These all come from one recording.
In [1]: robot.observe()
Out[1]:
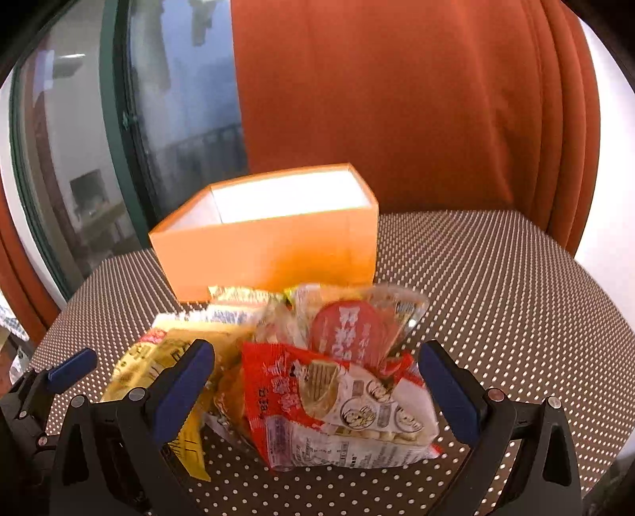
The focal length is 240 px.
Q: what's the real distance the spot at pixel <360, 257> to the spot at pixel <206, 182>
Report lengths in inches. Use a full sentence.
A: The spot at pixel <360, 257> and the spot at pixel <206, 182> sit about 23.3 inches from each other.
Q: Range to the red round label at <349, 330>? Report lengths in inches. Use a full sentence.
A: Along the camera's viewing axis, the red round label at <349, 330> is 8.4 inches out.
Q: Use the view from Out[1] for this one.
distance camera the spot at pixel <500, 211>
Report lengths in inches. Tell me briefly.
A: The spot at pixel <500, 211> sits 19.7 inches from the camera.
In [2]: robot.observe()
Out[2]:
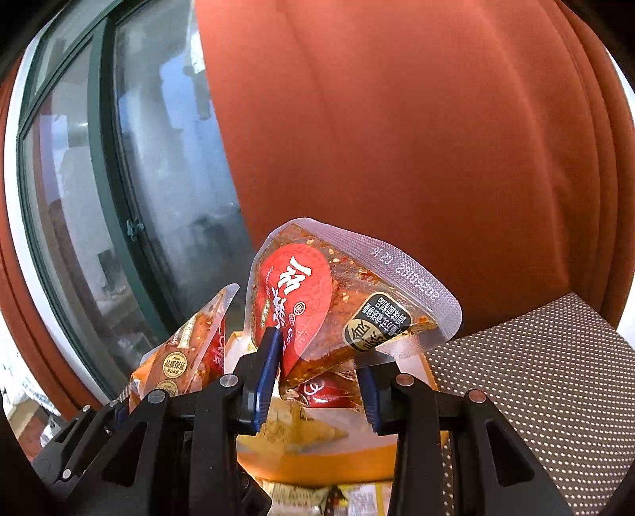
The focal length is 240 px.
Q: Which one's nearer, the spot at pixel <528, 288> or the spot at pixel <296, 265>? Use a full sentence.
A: Between the spot at pixel <528, 288> and the spot at pixel <296, 265>, the lens is nearest to the spot at pixel <296, 265>.
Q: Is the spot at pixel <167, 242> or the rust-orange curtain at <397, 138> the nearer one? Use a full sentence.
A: Between the rust-orange curtain at <397, 138> and the spot at pixel <167, 242>, the nearer to the camera turns out to be the rust-orange curtain at <397, 138>.
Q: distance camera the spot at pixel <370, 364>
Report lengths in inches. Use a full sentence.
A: The camera is separated from the spot at pixel <370, 364> by 3.5 inches.
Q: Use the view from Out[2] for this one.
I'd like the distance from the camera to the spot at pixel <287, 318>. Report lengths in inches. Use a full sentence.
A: The spot at pixel <287, 318> has a depth from the camera of 4.3 inches.
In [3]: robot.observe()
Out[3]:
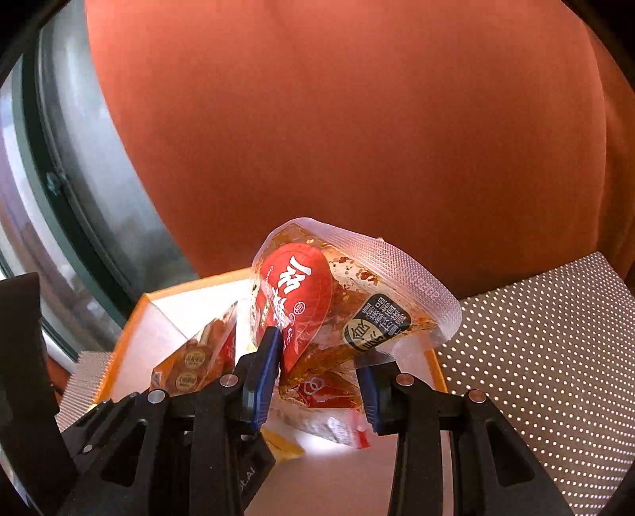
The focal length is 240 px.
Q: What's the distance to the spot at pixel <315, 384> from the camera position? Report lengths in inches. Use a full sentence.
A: The distance between the lens and the spot at pixel <315, 384> is 4.1 inches.
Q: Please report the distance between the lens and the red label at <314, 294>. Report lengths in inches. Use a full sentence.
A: Seen from the camera, the red label at <314, 294> lies at a depth of 4.0 inches.
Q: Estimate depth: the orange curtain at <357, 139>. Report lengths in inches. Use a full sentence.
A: Relative to the camera, the orange curtain at <357, 139> sits at a depth of 8.5 inches.
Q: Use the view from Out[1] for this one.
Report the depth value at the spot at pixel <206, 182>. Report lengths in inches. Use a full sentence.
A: The picture puts the spot at pixel <206, 182> at a depth of 26.3 inches.
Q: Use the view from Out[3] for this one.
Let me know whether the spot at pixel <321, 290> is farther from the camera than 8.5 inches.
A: no
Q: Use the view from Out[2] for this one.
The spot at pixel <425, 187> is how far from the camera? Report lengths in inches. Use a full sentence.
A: Measured from the camera, the spot at pixel <425, 187> is 15.0 inches away.
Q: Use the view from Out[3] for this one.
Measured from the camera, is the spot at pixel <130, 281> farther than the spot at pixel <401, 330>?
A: yes
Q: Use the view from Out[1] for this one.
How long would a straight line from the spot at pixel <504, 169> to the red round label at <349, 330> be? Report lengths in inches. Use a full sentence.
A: The spot at pixel <504, 169> and the red round label at <349, 330> are 25.3 inches apart.
